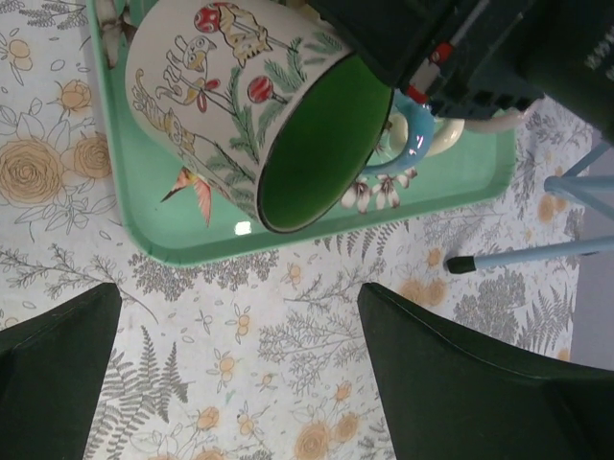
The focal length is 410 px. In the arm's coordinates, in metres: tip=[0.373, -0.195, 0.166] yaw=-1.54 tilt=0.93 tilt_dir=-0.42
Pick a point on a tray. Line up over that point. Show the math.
Tray: pixel (155, 225)
Spot straight below the gripper: (130, 249)
Gap right in the image ≈ 0.017 m
Gap up in the image ≈ 0.016 m
Image right, in the arm's axes = (cos(yaw), sin(yaw)) = (cos(-1.54), sin(-1.54)) = (0.031, -1.000)
Image up, in the arm's axes = (-sin(yaw), cos(yaw)) = (1.000, 0.031)
Move = gap right × image right + gap up × image up = 0.017 × (0.031, -1.000) + 0.016 × (1.000, 0.031) = (0.017, -0.017) m
New position = tip + move = (0.373, -0.195) + (0.017, -0.017) = (0.390, -0.212) m
Length of the move = √(0.017² + (-0.017)²) = 0.024 m
Lined up already (within 0.02 m)? 0.024 ≥ 0.02, so no
